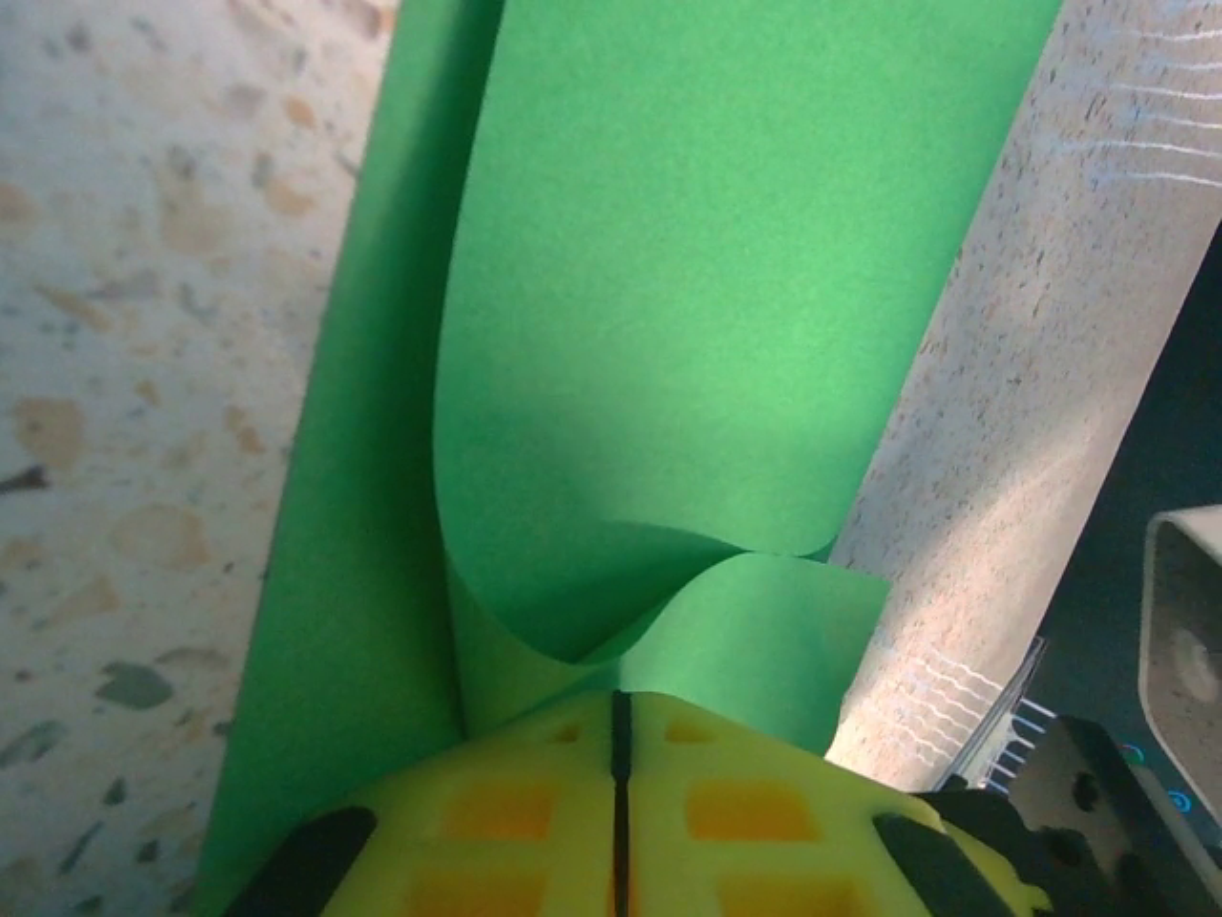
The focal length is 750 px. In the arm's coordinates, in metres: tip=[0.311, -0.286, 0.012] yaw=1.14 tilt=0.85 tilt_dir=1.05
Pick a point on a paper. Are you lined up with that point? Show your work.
Paper: pixel (650, 285)
Going straight down, the gripper lands at: (599, 714)
Gap right in the image: about 0.008 m
Gap up in the image: about 0.055 m
Image right, in the arm's axes = (cos(yaw), sin(yaw)) = (cos(1.14), sin(1.14)) = (0.418, 0.909)
Image up, in the arm's axes = (-sin(yaw), cos(yaw)) = (-0.909, 0.418)
Move = gap right * image right + gap up * image up = 0.008 * (0.418, 0.909) + 0.055 * (-0.909, 0.418) = (-0.047, 0.030) m
Target = tip + move = (0.311, -0.286) + (-0.047, 0.030) = (0.264, -0.256) m
Distance to move = sqrt((-0.047)^2 + 0.030^2) = 0.056 m
Lined up (within 0.02 m)? 0.056 >= 0.02, so no
